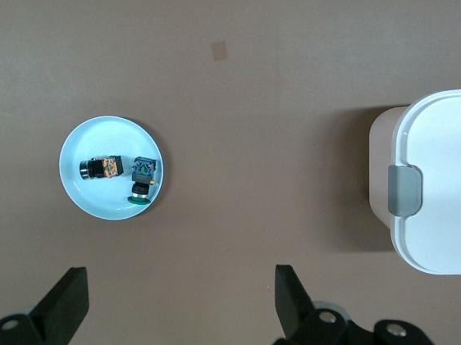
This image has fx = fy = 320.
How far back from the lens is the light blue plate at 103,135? 560 mm
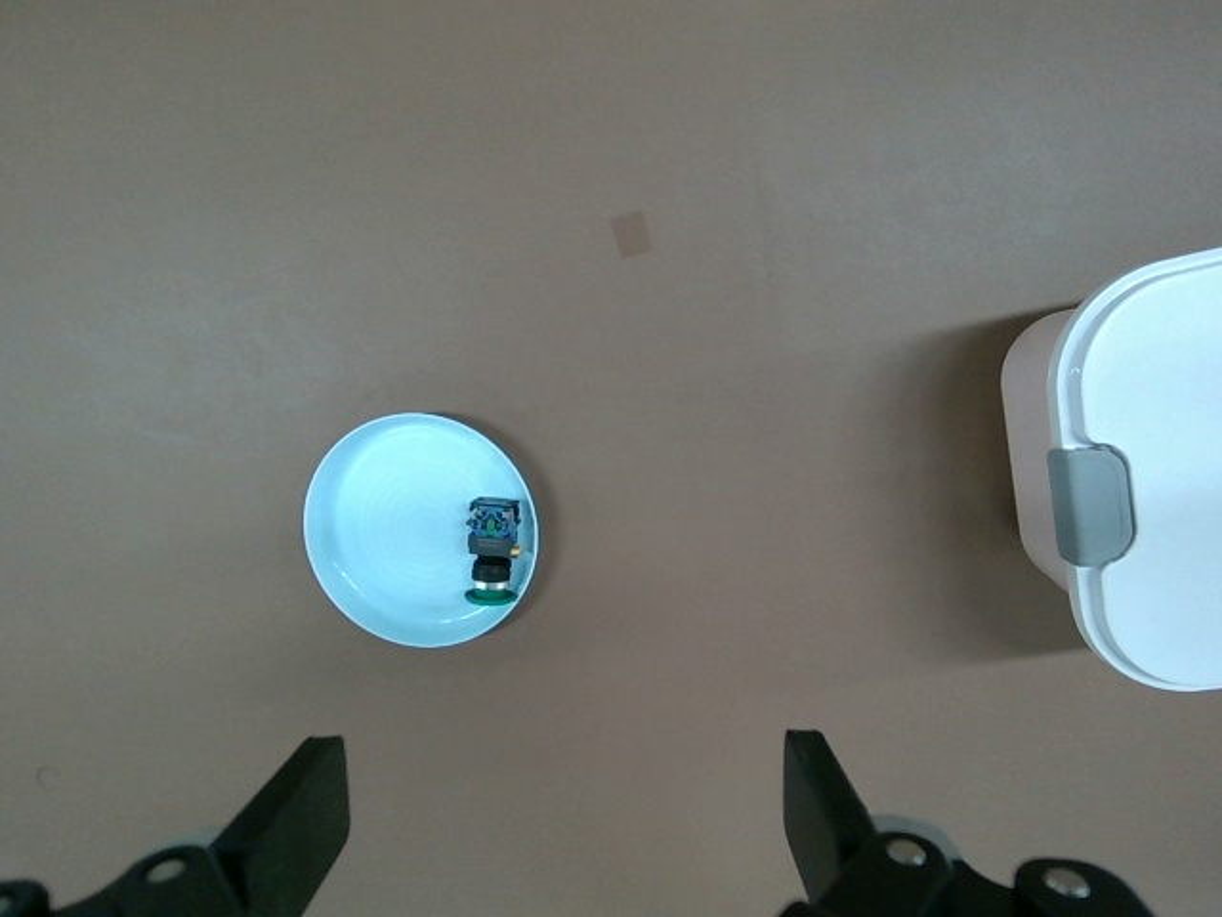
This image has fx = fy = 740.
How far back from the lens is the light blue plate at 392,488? 580 mm
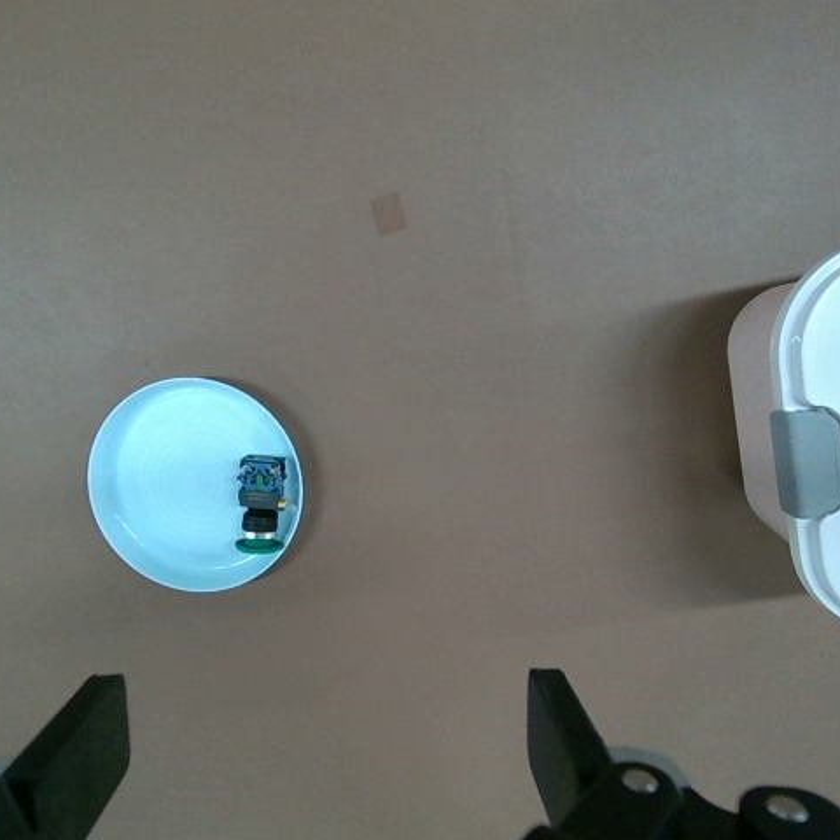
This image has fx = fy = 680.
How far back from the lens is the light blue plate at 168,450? 581 mm
